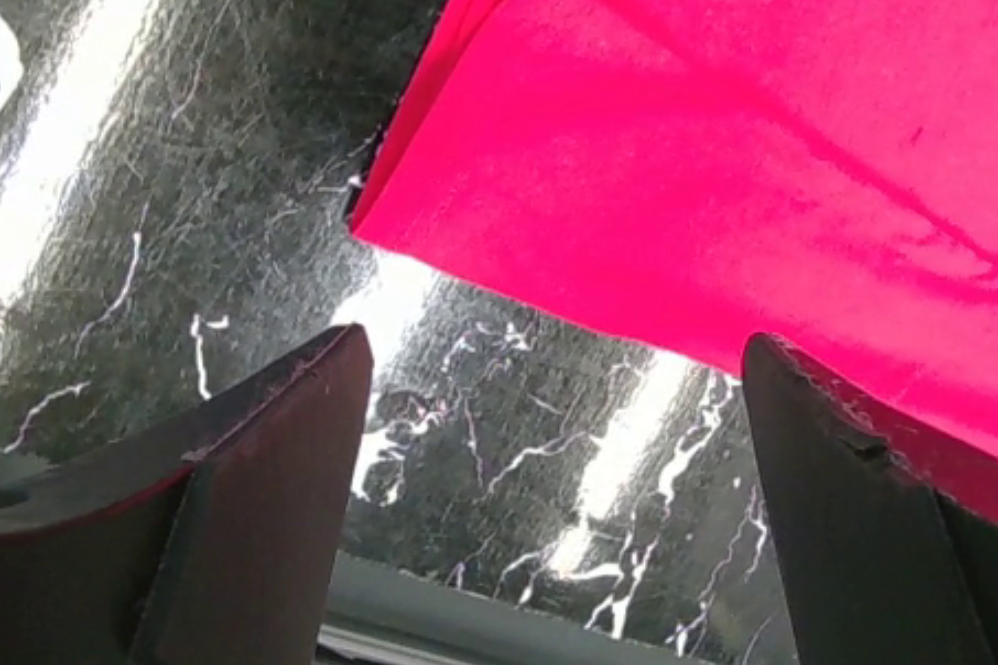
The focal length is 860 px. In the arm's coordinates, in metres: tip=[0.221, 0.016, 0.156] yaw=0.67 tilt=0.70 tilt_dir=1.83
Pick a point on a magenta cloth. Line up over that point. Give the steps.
Magenta cloth: pixel (851, 40)
Where the gripper would land: (423, 195)
Offset right in the image: about 0.160 m
Offset up in the image: about 0.051 m
Image right, in the arm's axes = (cos(yaw), sin(yaw)) = (cos(0.67), sin(0.67)) = (0.784, 0.621)
Image up, in the arm's axes = (-sin(yaw), cos(yaw)) = (-0.621, 0.784)
Move = offset right * image right + offset up * image up = 0.160 * (0.784, 0.621) + 0.051 * (-0.621, 0.784) = (0.094, 0.139) m
Target = tip + move = (0.221, 0.016) + (0.094, 0.139) = (0.315, 0.155) m
Length of the move = sqrt(0.094^2 + 0.139^2) = 0.168 m
Lined up already (within 0.02 m)? 0.168 >= 0.02, so no
